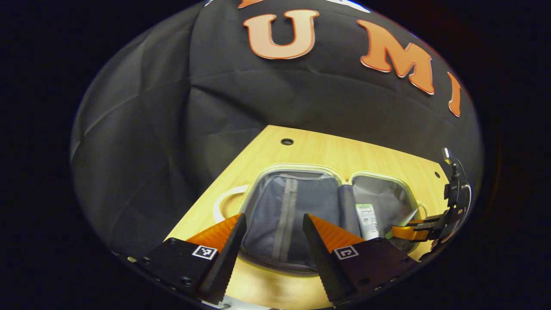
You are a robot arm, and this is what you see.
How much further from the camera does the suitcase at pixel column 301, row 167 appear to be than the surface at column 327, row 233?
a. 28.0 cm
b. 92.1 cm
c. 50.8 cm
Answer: a
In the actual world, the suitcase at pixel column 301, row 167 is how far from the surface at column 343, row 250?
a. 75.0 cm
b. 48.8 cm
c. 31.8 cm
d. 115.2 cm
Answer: c
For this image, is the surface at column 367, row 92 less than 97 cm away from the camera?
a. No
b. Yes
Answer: b
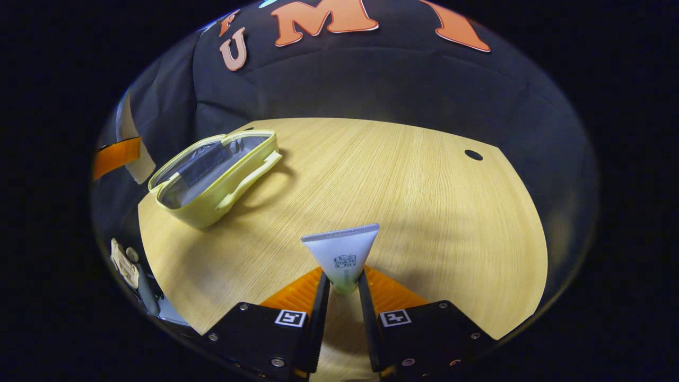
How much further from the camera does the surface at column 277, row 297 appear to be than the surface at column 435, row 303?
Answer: 2.1 cm.
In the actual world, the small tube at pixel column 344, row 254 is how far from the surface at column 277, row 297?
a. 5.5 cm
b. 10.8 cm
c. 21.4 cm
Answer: a
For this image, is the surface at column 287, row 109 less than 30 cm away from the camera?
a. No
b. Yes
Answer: a
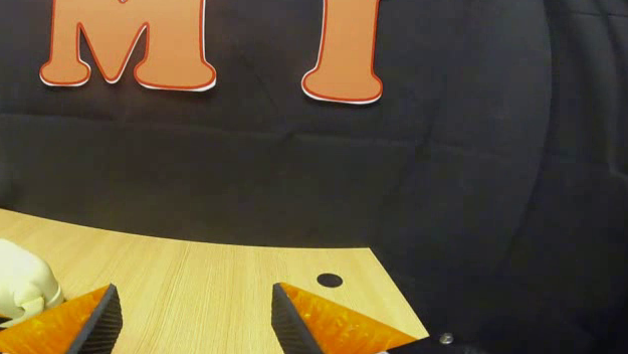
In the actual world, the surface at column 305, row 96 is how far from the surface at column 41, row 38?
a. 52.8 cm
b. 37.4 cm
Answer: a
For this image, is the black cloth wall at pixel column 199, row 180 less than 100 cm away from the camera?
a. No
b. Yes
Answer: b
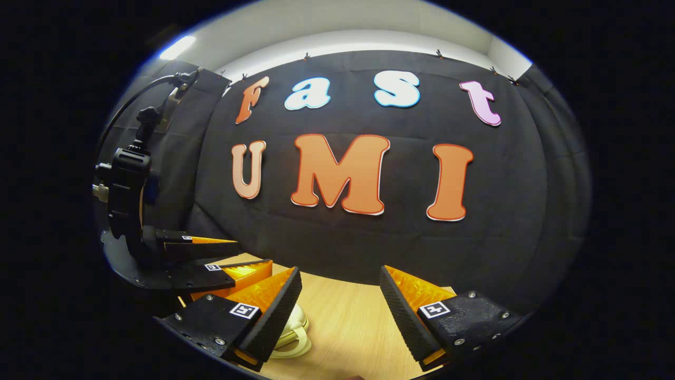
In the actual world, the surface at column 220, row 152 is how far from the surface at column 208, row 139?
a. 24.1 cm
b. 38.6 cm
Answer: a
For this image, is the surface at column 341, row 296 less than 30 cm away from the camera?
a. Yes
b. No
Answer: b
